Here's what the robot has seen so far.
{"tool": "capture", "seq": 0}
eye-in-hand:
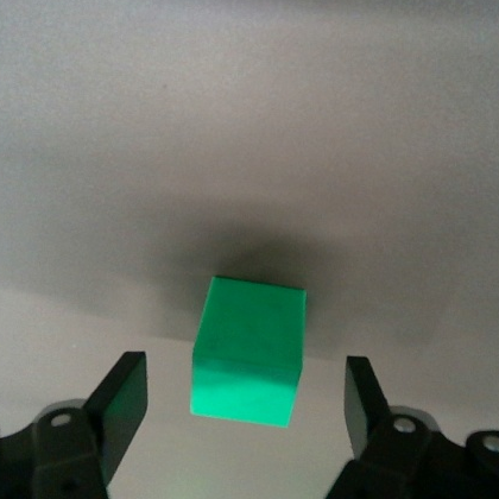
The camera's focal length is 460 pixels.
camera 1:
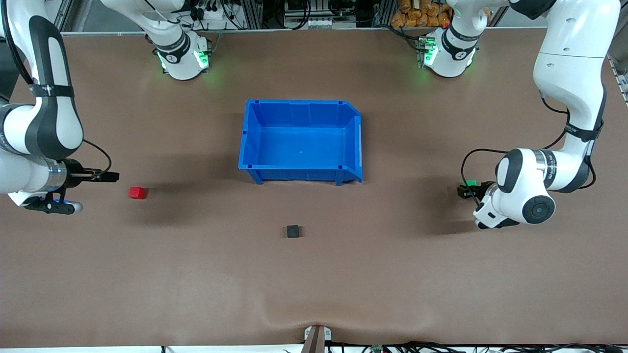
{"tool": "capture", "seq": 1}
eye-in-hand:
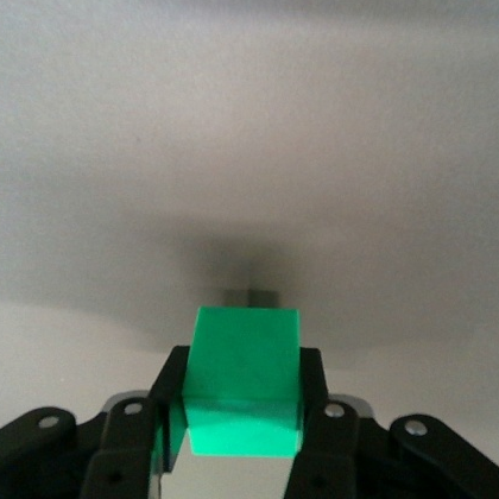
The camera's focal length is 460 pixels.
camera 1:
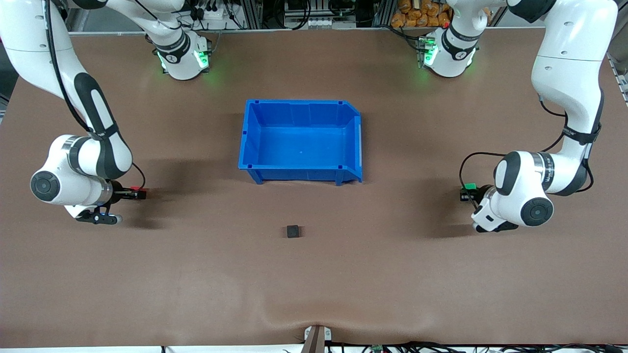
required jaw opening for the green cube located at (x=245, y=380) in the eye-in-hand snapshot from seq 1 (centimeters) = 3.4
